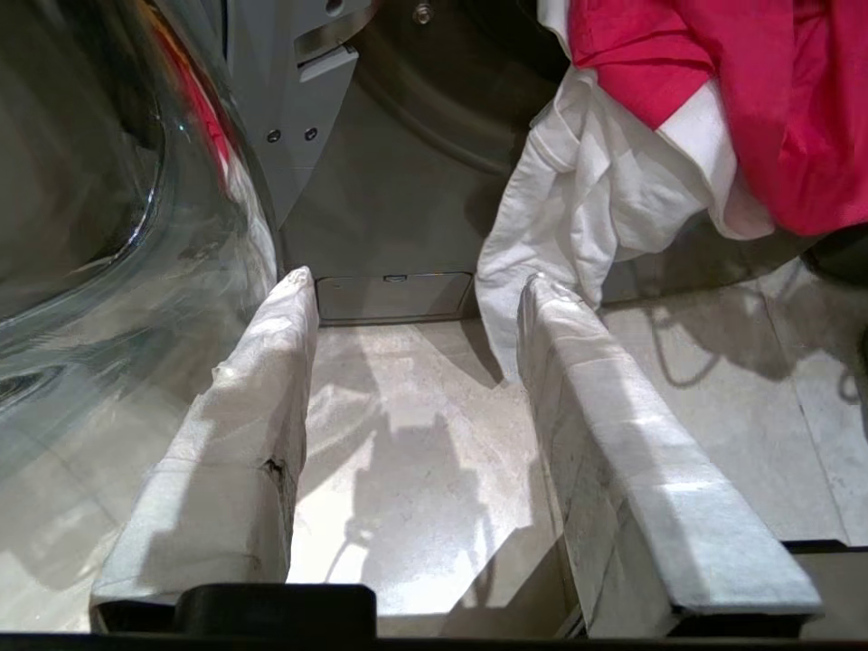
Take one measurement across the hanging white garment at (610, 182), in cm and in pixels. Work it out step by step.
True span ≈ 16.0 cm
Endpoints: (479, 258), (724, 118)
Span in the image = √((724 - 479)² + (258 - 118)²) = 282 px
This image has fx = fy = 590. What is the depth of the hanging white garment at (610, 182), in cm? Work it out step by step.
Distance = focal length × true span / span in the image = 590 × 16.0 / 282 = 33.5 cm
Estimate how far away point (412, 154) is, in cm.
37.8
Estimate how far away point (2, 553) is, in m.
0.651
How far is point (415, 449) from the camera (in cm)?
69.4
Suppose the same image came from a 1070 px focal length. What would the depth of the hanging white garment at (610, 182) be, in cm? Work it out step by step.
Distance = focal length × true span / span in the image = 1070 × 16.0 / 282 = 60.7 cm
